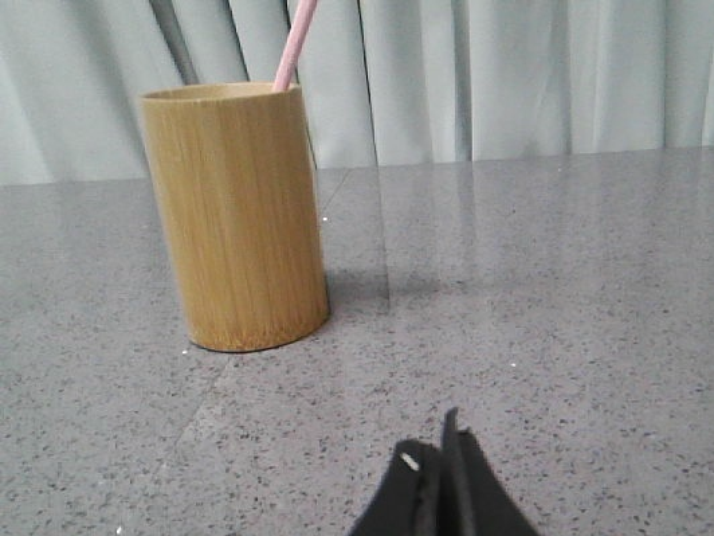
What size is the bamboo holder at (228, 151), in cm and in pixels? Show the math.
Real span ≈ 14.9 cm
Edge pixels: (219, 84), (256, 348)
Apparent span = √((256 - 219)² + (348 - 84)²) = 267 px
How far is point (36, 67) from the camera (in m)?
0.723
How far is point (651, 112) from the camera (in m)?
0.708
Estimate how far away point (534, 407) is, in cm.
29.0
